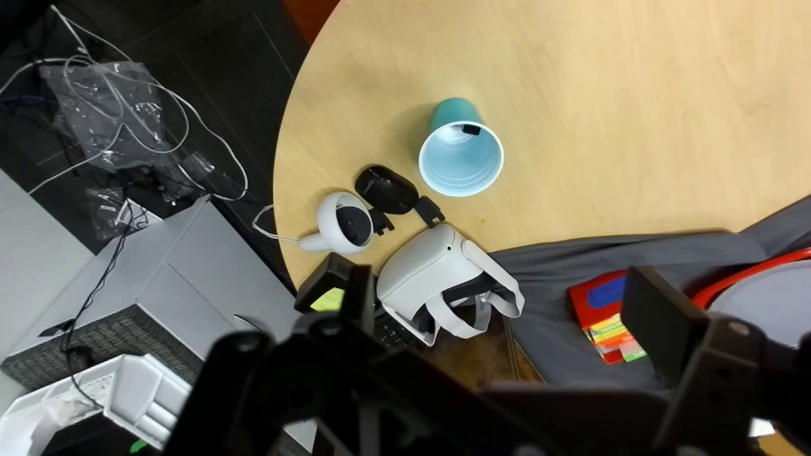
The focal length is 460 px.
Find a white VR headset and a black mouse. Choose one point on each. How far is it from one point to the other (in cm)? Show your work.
White VR headset: pixel (440, 271), depth ≈ 65.5 cm
Black mouse: pixel (387, 190), depth ≈ 63.7 cm
Gap across the image ≈ 13.4 cm
Depth gap = 65.5 - 63.7 = 1.8 cm
Distance = sqrt(gap across the image^2 + depth gap^2) = sqrt(13.4^2 + 1.8^2) = 13.5 cm
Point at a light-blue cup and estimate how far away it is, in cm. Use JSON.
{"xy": [463, 151], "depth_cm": 59.3}
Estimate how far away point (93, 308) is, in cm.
114.7
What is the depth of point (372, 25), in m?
0.542
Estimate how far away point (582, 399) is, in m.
0.093
